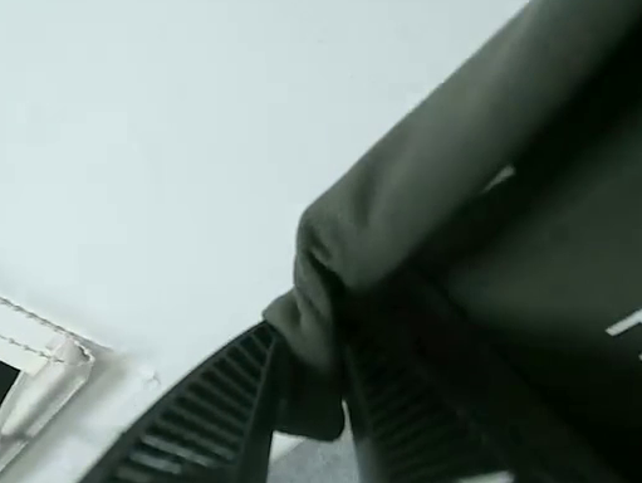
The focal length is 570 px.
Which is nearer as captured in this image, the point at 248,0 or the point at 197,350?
the point at 248,0

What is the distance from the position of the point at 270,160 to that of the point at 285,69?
75 millimetres

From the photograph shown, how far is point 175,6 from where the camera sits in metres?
0.399

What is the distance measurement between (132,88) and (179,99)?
1.33 inches

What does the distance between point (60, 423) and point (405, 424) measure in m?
0.591

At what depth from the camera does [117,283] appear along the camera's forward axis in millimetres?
517

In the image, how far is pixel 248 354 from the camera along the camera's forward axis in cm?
11.6

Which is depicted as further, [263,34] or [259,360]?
[263,34]

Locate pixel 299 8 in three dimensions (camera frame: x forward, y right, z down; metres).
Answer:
(0.408, -0.015, -0.168)

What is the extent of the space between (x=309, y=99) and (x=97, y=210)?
198 mm

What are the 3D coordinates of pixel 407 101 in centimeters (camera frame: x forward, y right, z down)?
(45.2, 6.9, -11.2)

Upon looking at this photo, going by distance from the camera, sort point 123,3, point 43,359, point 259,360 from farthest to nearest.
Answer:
point 43,359
point 123,3
point 259,360

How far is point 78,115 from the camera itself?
43.5 centimetres

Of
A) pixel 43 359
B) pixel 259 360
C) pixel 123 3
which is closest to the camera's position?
pixel 259 360

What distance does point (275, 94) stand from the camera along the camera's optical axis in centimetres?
44.0

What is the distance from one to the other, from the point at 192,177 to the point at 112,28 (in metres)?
0.125

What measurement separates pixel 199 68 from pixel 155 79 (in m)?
0.034

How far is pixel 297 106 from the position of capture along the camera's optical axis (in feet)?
1.464

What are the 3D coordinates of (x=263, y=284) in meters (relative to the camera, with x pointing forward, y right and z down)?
(0.528, -0.053, 0.040)

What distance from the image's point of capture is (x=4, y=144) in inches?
17.45

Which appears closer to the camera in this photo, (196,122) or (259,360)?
(259,360)

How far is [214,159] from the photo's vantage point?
463mm

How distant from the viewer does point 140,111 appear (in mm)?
437
